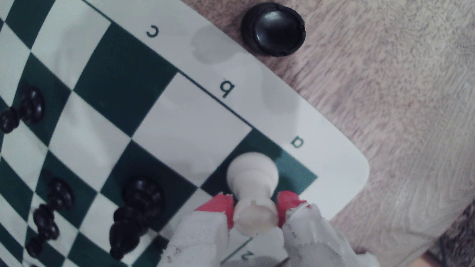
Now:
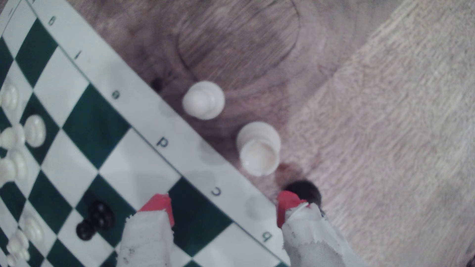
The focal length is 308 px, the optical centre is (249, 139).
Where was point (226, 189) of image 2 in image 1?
[166, 23]
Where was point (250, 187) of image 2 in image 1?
[197, 15]
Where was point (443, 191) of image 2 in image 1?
[460, 42]
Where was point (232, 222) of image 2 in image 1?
[178, 69]
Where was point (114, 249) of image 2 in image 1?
[50, 147]
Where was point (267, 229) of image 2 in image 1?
[227, 74]
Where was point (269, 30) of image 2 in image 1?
out of view
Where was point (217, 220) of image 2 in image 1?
[158, 70]
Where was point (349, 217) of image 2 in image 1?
[344, 55]
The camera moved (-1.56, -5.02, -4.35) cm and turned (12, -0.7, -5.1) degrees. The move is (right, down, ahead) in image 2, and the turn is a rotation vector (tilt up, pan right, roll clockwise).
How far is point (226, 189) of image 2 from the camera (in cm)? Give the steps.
Same point in image 1: (166, 23)
Lens distortion: too large to triangulate
Depth by eye ≈ 15.8 cm
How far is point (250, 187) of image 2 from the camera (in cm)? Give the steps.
Same point in image 1: (197, 15)
Lens distortion: too large to triangulate
Depth by eye ≈ 15.7 cm
